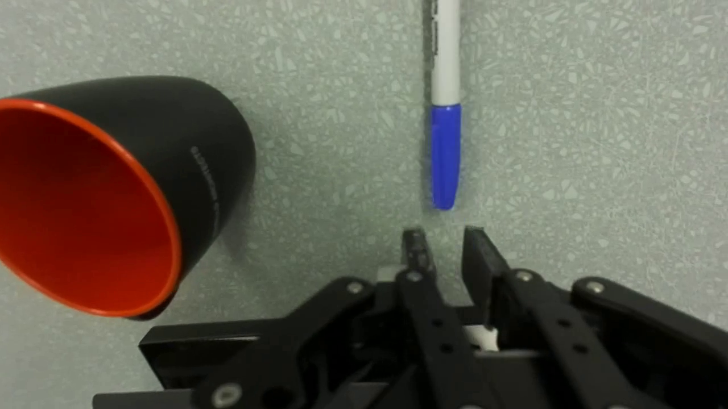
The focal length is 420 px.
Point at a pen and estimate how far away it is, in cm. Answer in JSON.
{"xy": [441, 188], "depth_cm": 19.2}
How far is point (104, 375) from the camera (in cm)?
35.1
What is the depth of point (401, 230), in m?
0.226
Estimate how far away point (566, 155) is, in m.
0.190
